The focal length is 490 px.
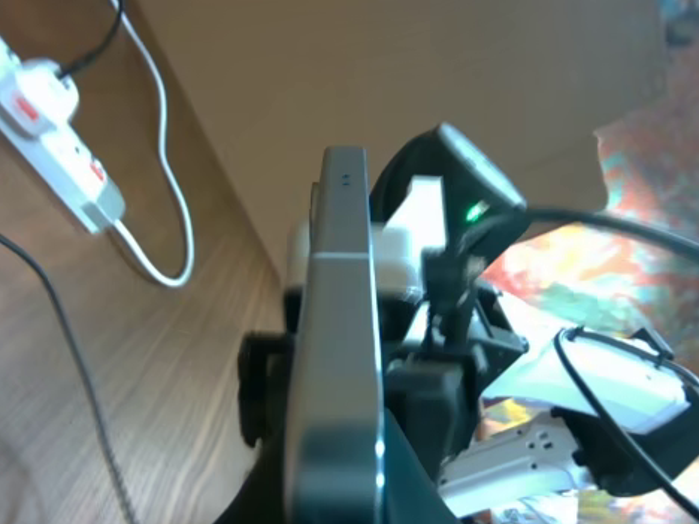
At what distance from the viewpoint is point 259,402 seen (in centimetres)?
21.1

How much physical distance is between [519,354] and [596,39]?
0.741 m

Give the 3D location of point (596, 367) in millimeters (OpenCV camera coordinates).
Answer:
(172, 74, 341)

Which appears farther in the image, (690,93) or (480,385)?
(690,93)

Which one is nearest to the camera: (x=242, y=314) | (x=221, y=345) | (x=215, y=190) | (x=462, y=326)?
(x=462, y=326)

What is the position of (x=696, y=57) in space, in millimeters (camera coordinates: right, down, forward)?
(1577, -930, 2227)

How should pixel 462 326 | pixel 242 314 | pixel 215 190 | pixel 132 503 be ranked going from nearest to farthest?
1. pixel 462 326
2. pixel 132 503
3. pixel 242 314
4. pixel 215 190

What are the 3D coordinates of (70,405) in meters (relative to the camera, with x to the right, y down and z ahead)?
(-0.211, 0.109, 0.357)

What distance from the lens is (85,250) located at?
438 mm

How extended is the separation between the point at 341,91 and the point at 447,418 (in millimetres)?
747

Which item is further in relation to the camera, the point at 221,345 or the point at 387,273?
the point at 221,345

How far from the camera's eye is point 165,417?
1.519ft

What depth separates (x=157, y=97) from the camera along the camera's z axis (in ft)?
2.343

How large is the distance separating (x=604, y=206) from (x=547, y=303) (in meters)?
1.871

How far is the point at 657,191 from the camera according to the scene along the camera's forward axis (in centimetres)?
245.8

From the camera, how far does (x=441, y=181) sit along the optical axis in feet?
0.749

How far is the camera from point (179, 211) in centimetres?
65.0

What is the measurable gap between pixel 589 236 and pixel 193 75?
2292 millimetres

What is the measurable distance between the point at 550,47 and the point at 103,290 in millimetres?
780

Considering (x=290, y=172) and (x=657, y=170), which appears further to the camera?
(x=657, y=170)

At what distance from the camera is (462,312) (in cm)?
26.5

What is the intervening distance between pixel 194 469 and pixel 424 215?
1.276 ft

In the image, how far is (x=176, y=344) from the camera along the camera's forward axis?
0.530m
